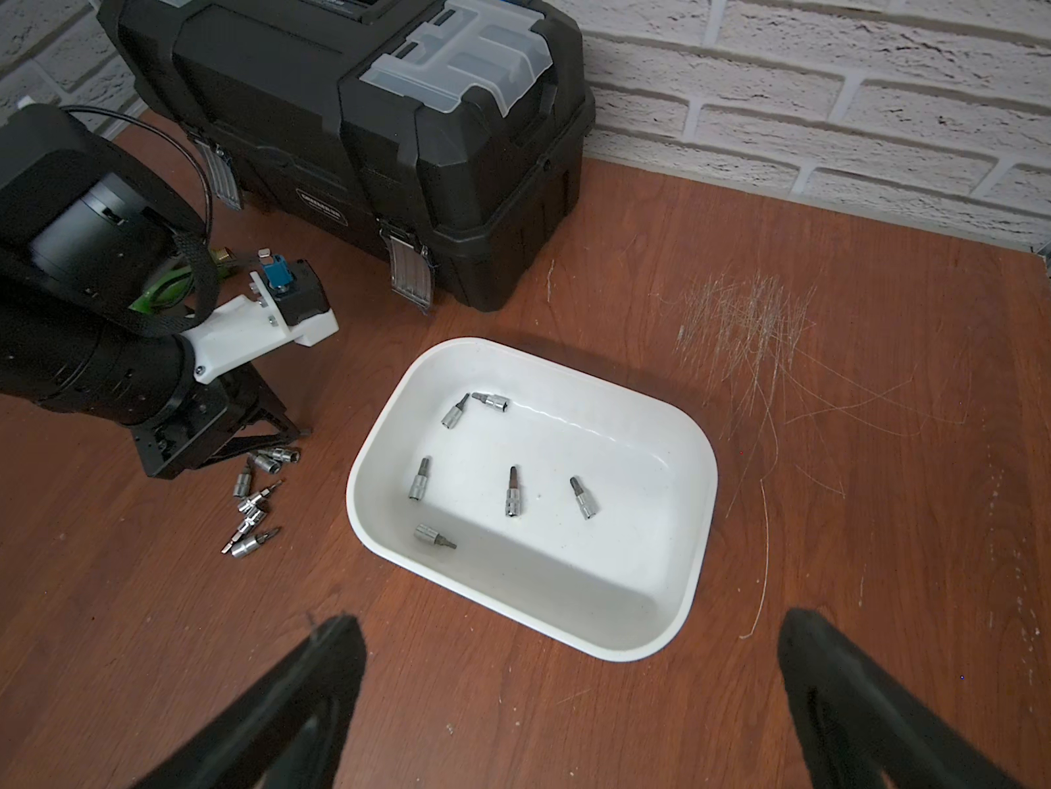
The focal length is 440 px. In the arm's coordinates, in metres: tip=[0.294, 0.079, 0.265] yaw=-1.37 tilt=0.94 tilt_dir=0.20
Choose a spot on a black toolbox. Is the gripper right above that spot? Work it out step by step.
Black toolbox: at (400, 119)
Spot straight below the gripper: (574, 636)
Gap right in the image ≈ -0.124 m
Gap up in the image ≈ 0.296 m
Image right, in the arm's axes = (cos(yaw), sin(yaw)) = (cos(-1.37), sin(-1.37)) = (0.199, -0.980)
Image up, in the arm's axes = (-sin(yaw), cos(yaw)) = (0.980, 0.199)
Move = gap right × image right + gap up × image up = -0.124 × (0.199, -0.980) + 0.296 × (0.980, 0.199) = (0.265, 0.180) m
New position = tip + move = (0.294, 0.079) + (0.265, 0.180) = (0.559, 0.259) m
Length of the move = √(0.265² + 0.180²) = 0.320 m
Lined up (within 0.02 m)? 0.320 ≥ 0.02, so no
